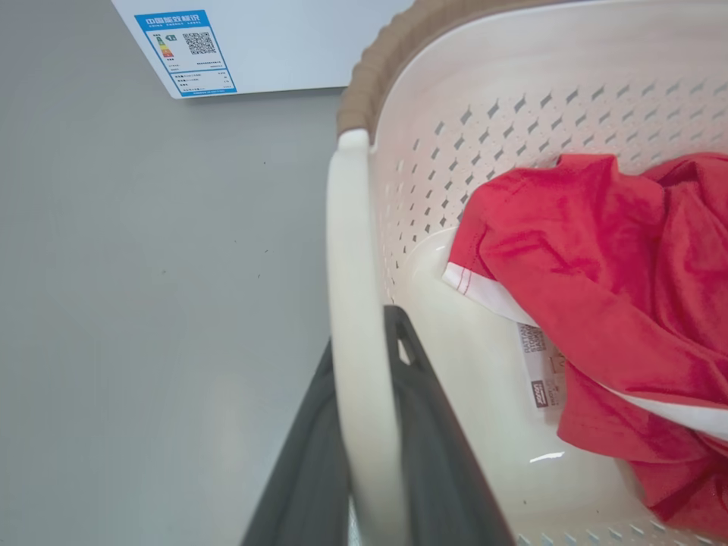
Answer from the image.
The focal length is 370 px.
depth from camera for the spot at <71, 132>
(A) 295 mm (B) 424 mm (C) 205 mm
A
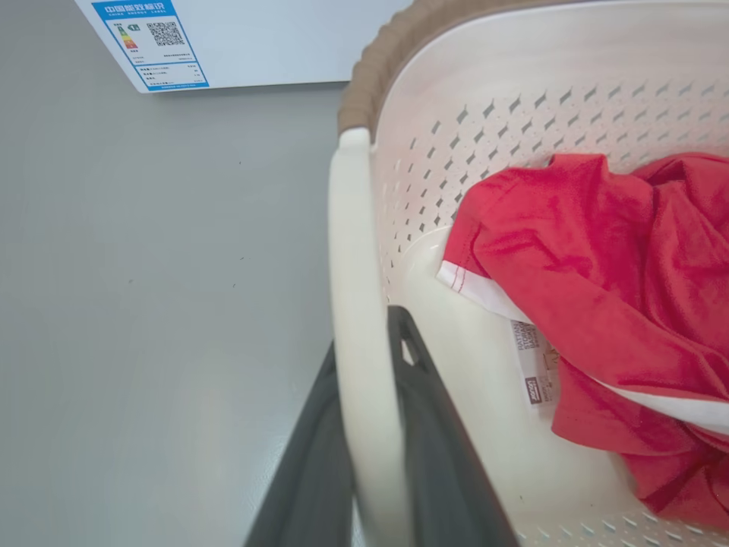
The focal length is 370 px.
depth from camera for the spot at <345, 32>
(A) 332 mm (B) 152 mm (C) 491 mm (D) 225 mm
D
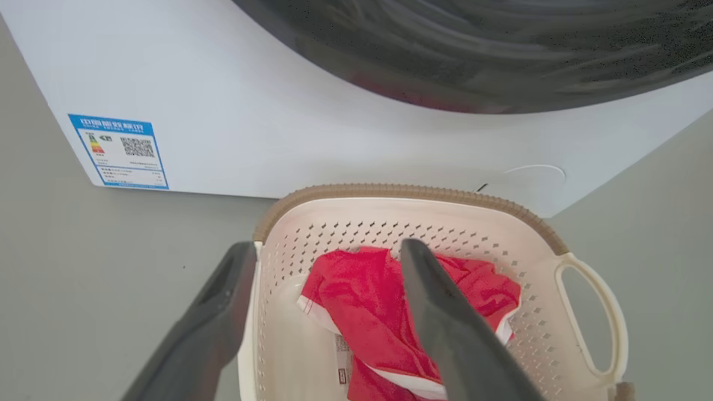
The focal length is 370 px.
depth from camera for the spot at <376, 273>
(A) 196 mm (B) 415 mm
B
